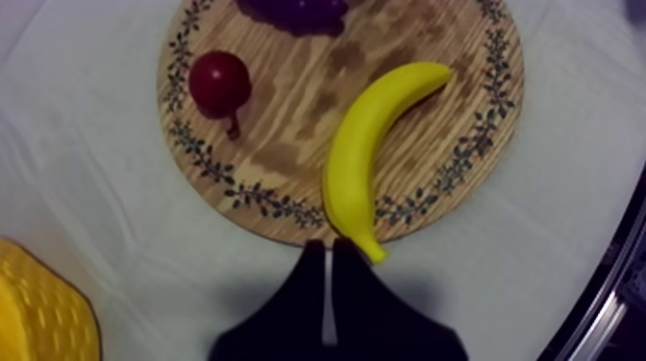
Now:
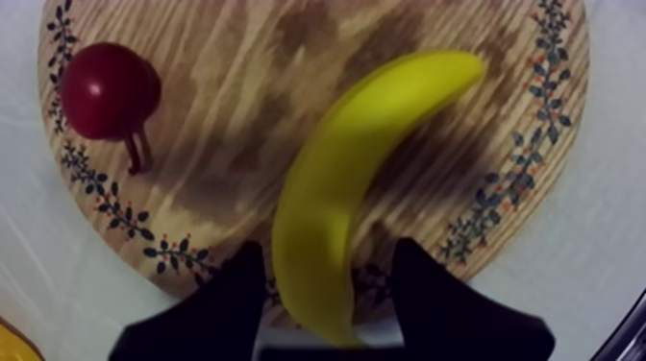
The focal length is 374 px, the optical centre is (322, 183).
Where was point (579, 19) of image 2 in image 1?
[515, 44]
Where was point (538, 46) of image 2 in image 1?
[488, 61]
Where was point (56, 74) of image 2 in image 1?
[173, 74]
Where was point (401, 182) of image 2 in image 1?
[404, 145]
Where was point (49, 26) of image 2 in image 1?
[170, 44]
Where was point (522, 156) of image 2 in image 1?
[482, 126]
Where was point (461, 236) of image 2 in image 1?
[446, 177]
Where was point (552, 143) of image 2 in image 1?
[502, 118]
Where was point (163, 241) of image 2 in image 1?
[241, 184]
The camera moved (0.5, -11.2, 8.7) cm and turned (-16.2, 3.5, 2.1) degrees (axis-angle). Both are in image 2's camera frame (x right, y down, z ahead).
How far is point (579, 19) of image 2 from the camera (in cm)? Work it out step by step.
Match in image 1: (515, 44)
Lens distortion: too large to triangulate
Depth by eye ~ 15.6 cm
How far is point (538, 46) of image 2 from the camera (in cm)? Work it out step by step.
Match in image 1: (488, 61)
Lens distortion: too large to triangulate
Depth by eye ~ 16.5 cm
